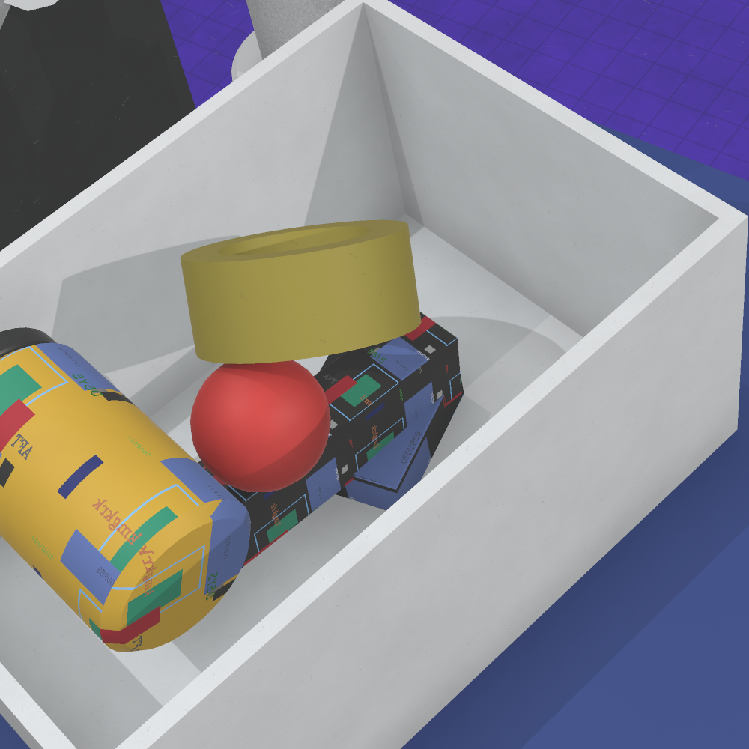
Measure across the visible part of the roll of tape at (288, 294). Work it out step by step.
Real size ≈ 10.8 cm
Endpoints: (189, 309), (414, 276)
Apparent size = √((414 - 189)² + (309 - 276)²) = 227 px
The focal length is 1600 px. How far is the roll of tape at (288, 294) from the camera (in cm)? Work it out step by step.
Distance from the camera = focal length · real size / apparent size = 1600 · 10.8 / 227 = 76.1 cm
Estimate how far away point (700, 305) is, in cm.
73.7
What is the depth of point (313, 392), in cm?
75.3
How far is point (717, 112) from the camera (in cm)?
194.2
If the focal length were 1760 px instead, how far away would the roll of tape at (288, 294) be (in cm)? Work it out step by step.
Distance from the camera = focal length · real size / apparent size = 1760 · 10.8 / 227 = 83.7 cm
